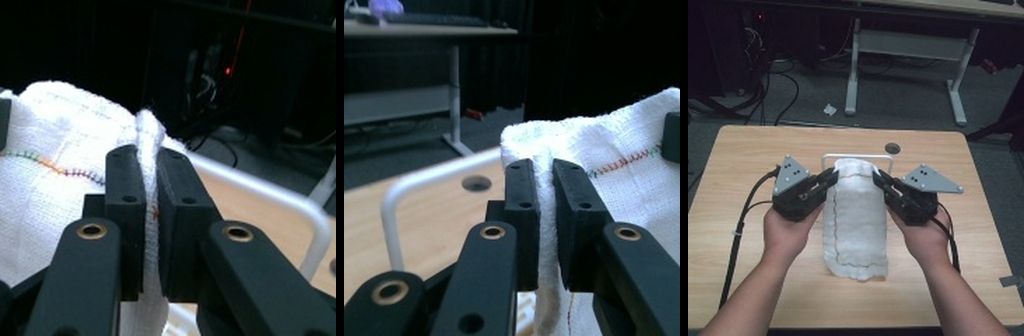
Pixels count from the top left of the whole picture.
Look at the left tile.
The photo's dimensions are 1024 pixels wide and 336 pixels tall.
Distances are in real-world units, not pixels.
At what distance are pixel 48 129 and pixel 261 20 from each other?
104.5 centimetres

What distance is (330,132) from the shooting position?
1.961m

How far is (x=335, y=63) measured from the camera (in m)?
1.850

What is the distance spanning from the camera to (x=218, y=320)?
0.247ft

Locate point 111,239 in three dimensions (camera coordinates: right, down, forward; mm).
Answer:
(-11, 14, 69)

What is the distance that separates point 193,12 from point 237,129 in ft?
3.518

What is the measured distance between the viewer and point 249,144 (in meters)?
2.017

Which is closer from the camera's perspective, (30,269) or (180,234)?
(180,234)

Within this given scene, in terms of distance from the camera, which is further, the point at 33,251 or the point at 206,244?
the point at 33,251

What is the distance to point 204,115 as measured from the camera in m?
1.986

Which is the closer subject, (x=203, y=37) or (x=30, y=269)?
(x=30, y=269)

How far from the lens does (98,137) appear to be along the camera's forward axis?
0.142 m

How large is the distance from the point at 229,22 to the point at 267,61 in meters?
0.761

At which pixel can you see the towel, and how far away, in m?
[32,198], 0.129 m

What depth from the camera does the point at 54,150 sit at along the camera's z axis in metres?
0.140

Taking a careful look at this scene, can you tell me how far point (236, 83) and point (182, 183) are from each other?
214.4cm

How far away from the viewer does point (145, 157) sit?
0.369ft

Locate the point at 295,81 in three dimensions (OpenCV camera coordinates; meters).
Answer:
(0.505, -0.349, 1.526)
